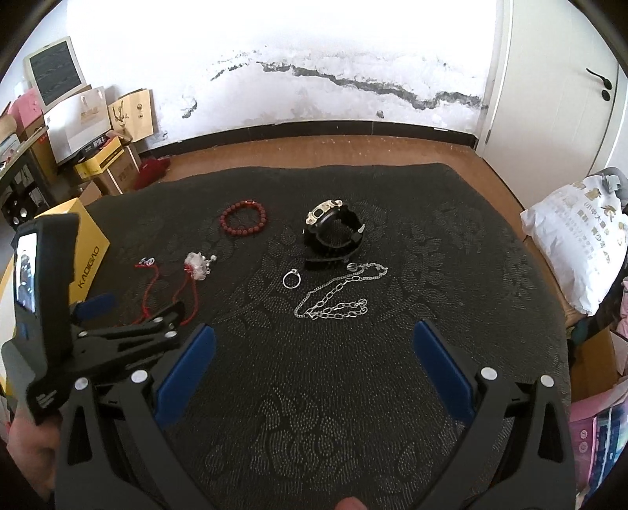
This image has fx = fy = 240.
I want to know how far the surface at (416,93) is from the camera. Report lengths in cm. -> About 115.3 cm.
Quick one: the surface at (179,82) or the surface at (400,416), which is farther out from the camera? -> The surface at (179,82).
I'd like the distance from the camera to the surface at (332,166). Report lengths in cm. -> About 39.1 cm.
